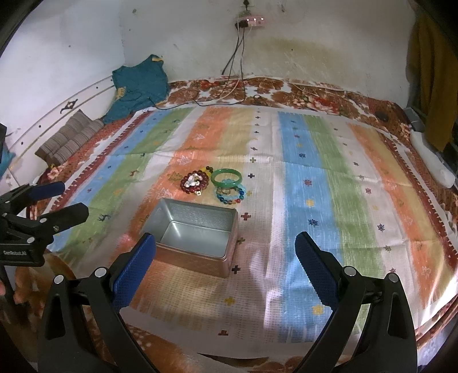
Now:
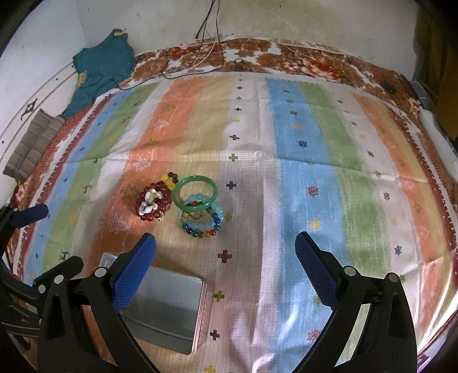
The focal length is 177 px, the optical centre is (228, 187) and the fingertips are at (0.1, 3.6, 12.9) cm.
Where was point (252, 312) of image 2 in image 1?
[266, 250]
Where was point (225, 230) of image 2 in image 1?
[246, 201]
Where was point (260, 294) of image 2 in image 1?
[271, 238]
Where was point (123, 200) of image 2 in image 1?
[169, 180]
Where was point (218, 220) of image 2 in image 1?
[242, 194]
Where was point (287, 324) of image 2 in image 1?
[292, 265]
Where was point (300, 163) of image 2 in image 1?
[299, 166]
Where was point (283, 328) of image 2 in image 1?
[289, 268]
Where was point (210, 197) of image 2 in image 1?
[236, 180]
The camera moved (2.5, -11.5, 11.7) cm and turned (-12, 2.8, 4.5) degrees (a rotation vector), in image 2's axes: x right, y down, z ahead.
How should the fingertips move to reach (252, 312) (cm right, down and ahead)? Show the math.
Same point in image 1: (266, 250)
Lens distortion: too large to triangulate
Depth ≈ 17.9 cm
Right of the camera ≈ 3.0 cm
Down from the camera ≈ 15.6 cm
Offset = (right, down, depth) - fingertips = (3.0, 15.6, 17.9) - (0.1, 3.6, 12.9) = (2.9, 12.0, 5.0) cm
Between the fingers? no
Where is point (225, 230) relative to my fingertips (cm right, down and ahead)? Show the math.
Same point in image 1: (246, 201)
Lens distortion: small
Corrected for the turn = (246, 201) rotated by (12, -2.8, -4.5) degrees = (237, 163)
Disparity in y = 163 - 230 = -67 px
Pixels from centre = 163 - 187 = -24 px
Depth = (focal length · move down - pixels from centre · move ahead) / disparity = (177 · (-11.5) - (-24) · 11.7) / (-67) = (-2035.5 - (-280.8)) / (-67) = -1754.7 / (-67) = 26.2 cm
Right of the camera = (x - centre x) · depth / focal length = (225 - 228) · 26.2 / 177 = -0.4 cm
Down from the camera = (y - centre y) · depth / focal length = (230 - 187) · 26.2 / 177 = 6.4 cm
Offset = (right, down, depth) - fingertips = (-0.4, 6.4, 26.2) - (0.1, 3.6, 12.9) = (-0.5, 2.8, 13.3) cm
Between the fingers? no
